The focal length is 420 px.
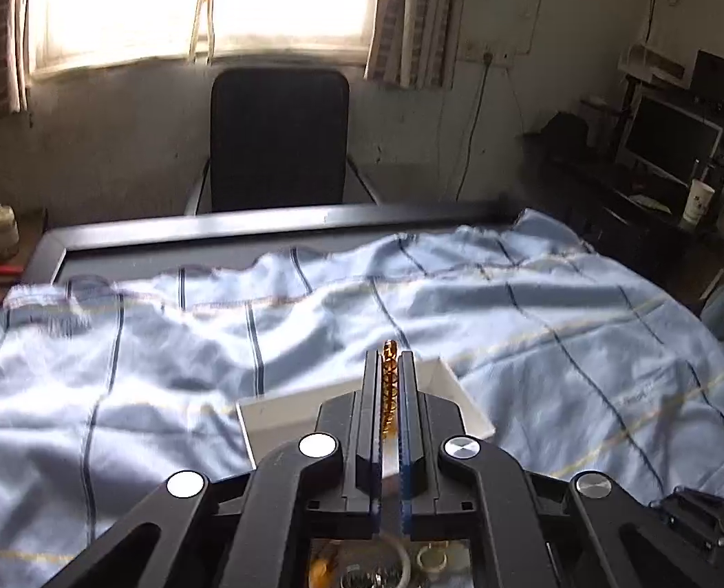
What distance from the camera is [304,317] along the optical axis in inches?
18.64

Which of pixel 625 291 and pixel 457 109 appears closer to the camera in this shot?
pixel 625 291

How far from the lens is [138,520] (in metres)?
0.059

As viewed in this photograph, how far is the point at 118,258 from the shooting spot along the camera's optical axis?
1.748 feet

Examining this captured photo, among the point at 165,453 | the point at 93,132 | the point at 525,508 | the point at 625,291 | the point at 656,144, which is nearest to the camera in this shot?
the point at 525,508

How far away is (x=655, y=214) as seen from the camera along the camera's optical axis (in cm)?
104.4

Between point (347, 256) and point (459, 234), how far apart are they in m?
0.193

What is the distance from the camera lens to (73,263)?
1.657ft

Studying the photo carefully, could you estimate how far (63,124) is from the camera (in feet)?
3.281

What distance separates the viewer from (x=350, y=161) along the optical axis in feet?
4.210

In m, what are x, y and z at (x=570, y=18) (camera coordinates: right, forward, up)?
(0.816, 1.266, 1.080)

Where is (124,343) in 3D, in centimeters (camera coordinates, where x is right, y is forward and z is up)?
(-26.0, 41.1, -5.8)

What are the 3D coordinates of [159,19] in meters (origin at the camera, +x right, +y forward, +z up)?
(-0.611, 0.939, 0.777)

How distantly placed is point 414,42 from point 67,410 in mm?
1203

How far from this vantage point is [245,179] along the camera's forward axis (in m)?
1.227

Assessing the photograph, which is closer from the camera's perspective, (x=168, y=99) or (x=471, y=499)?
(x=471, y=499)

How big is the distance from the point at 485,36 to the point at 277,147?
2.744 feet

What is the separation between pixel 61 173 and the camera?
42.76 inches

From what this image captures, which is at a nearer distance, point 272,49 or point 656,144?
point 272,49

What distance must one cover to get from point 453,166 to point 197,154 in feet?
3.052

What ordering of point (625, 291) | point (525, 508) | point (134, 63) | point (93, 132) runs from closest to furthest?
point (525, 508) → point (625, 291) → point (134, 63) → point (93, 132)

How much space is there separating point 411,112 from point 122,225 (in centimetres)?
108.4

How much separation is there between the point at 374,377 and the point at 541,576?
0.070 meters
